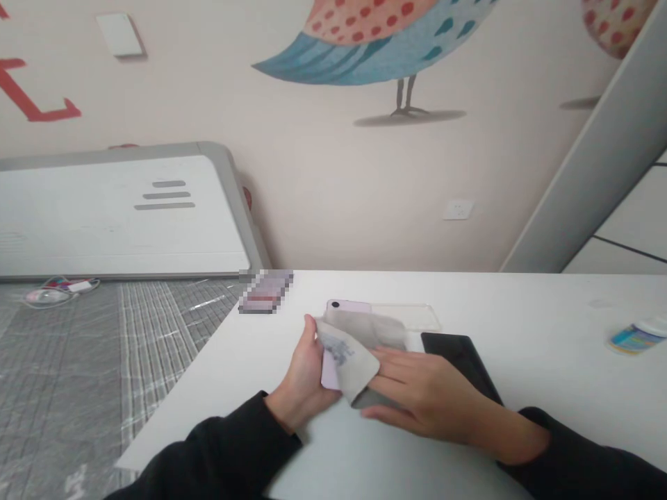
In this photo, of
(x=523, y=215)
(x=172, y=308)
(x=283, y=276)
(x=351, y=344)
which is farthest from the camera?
(x=523, y=215)

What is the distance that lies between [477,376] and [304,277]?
373 mm

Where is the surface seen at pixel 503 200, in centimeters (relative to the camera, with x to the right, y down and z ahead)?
(67.9, -26.1, 93.7)

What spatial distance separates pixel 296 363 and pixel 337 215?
772mm

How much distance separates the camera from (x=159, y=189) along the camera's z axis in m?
0.637

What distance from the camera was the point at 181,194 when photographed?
64.4cm

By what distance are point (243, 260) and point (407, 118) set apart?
777 millimetres

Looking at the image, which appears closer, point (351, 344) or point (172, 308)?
point (351, 344)

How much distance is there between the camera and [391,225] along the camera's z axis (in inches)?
37.65

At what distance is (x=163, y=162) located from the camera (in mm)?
603

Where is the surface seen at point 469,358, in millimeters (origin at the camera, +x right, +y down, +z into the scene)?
(195, 209, 327)

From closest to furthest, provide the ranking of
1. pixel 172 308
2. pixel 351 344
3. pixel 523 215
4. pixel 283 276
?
pixel 351 344, pixel 283 276, pixel 172 308, pixel 523 215

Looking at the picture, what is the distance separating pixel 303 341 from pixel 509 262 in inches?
39.84

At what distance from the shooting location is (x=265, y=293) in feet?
1.575

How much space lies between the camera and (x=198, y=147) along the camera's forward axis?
58.6 centimetres

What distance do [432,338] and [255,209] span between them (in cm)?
79.8

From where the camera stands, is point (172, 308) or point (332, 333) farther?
point (172, 308)

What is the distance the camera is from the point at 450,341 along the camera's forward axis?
1.159ft

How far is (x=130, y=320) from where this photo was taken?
64.8 cm

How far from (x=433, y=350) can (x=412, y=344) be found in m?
0.030

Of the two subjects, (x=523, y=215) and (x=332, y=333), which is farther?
(x=523, y=215)

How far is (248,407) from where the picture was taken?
23.2 centimetres

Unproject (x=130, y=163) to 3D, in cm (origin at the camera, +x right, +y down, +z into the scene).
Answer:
(-59.2, -33.5, 61.2)
